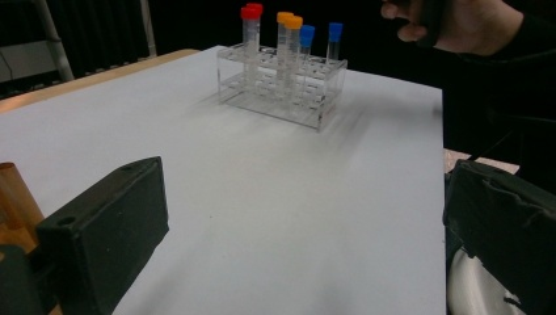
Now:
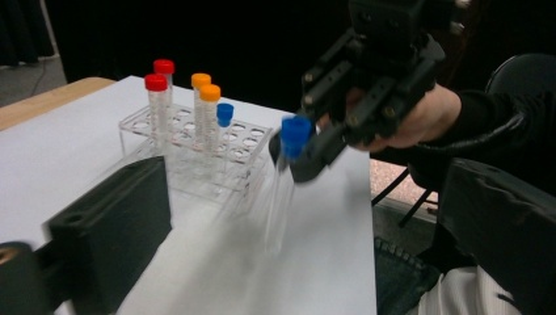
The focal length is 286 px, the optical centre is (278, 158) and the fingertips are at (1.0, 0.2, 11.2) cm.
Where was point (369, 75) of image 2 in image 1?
out of view
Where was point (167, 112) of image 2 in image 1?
[256, 40]
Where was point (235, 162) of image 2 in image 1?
[314, 80]
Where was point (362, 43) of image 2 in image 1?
out of view
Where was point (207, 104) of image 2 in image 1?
[291, 31]
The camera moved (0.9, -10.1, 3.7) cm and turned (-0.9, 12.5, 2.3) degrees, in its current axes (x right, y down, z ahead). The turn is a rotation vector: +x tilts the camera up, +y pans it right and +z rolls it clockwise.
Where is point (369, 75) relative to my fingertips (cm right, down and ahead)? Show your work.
In image 1: out of view, so can't triangulate
Depth ≈ 20.5 cm
Right of the camera = (x − centre x) × depth ÷ focal length = (369 − 278) × 20.5 ÷ 286 = 6.5 cm
Down from the camera = (y − centre y) × depth ÷ focal length = (75 − 158) × 20.5 ÷ 286 = -5.9 cm
Offset = (right, down, depth) − fingertips = (6.5, -5.9, 20.5) − (1.0, 0.2, 11.2) = (5.5, -6.1, 9.3) cm
Between the fingers? no
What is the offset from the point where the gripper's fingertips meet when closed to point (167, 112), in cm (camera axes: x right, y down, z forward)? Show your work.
In image 1: (256, 40)
Lens distortion: small
Corrected for the turn = (256, 40) rotated by (0.9, -12.5, -2.3) degrees = (186, 32)
Disparity in y = 32 − 112 = -80 px
Pixels from centre = 32 − 158 = -126 px
Depth = (focal length × move down − pixels from centre × move ahead) ÷ disparity = (286 × (-10.1) − (-126) × 3.7) ÷ (-80) = (-2888.6 − (-466.2)) ÷ (-80) = -2422.4 ÷ (-80) = 30.3 cm
Right of the camera = (x − centre x) × depth ÷ focal length = (167 − 278) × 30.3 ÷ 286 = -11.8 cm
Down from the camera = (y − centre y) × depth ÷ focal length = (112 − 158) × 30.3 ÷ 286 = -4.9 cm
Offset = (right, down, depth) − fingertips = (-11.8, -4.9, 30.3) − (1.0, 0.2, 11.2) = (-12.8, -5.1, 19.1) cm
Between the fingers? no
